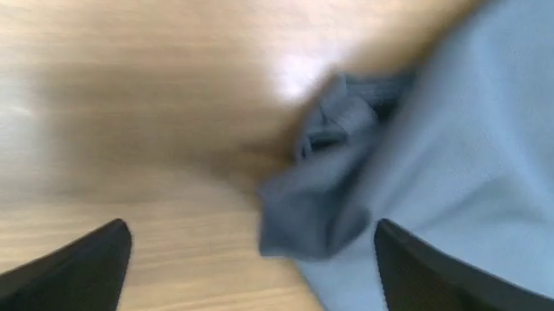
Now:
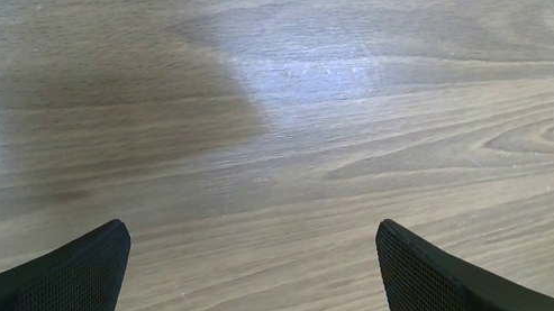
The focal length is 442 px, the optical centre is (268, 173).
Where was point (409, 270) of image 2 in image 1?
on the gripper
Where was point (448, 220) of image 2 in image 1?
hidden
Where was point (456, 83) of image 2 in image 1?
hidden
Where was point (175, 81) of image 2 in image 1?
[236, 182]
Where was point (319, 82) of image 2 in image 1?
hidden
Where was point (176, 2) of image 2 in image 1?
[244, 121]
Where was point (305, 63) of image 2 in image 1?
hidden
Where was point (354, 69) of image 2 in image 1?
hidden
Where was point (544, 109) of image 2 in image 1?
out of view
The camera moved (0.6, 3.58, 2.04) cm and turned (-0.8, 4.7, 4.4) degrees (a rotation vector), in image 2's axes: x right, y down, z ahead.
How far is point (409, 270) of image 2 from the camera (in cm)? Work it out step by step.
Same point in image 1: it moves with the camera, so can't triangulate
Depth ≈ 11.5 cm
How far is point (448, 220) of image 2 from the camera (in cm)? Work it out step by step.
Same point in image 1: hidden, so can't triangulate
Depth ≈ 25.6 cm
